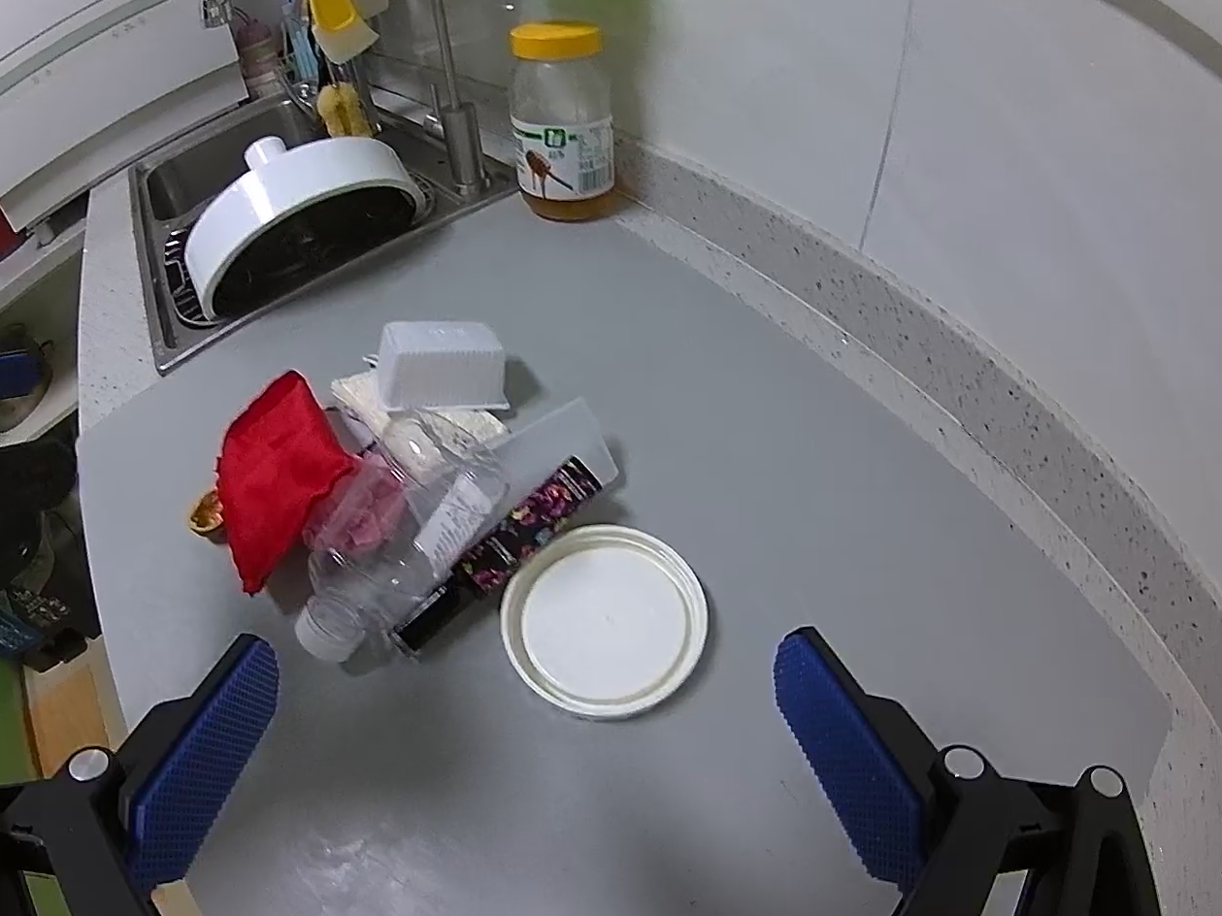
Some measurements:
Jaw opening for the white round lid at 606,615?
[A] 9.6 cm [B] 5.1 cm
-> A
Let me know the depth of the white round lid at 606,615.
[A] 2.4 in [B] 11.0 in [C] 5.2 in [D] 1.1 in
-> B
